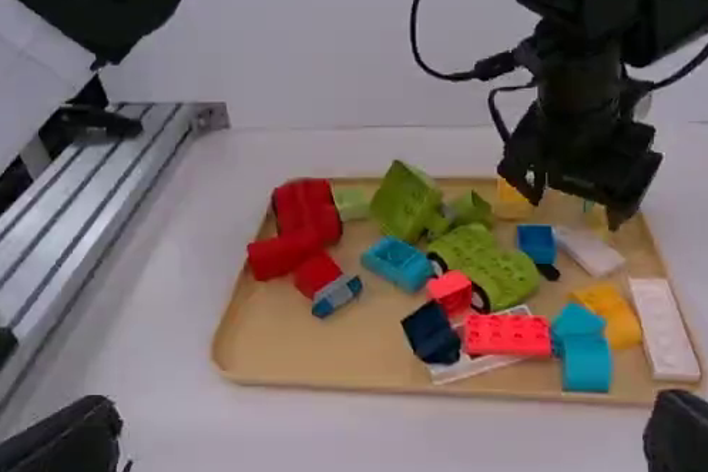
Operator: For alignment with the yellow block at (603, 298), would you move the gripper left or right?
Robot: right
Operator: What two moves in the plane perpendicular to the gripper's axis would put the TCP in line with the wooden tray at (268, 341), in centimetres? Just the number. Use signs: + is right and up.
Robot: -9.6, -21.9
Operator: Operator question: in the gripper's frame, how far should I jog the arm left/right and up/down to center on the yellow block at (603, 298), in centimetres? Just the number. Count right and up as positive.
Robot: 17.7, -18.2
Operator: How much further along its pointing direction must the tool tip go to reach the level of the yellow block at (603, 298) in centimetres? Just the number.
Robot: 30.9
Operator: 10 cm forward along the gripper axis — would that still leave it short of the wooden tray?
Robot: Yep
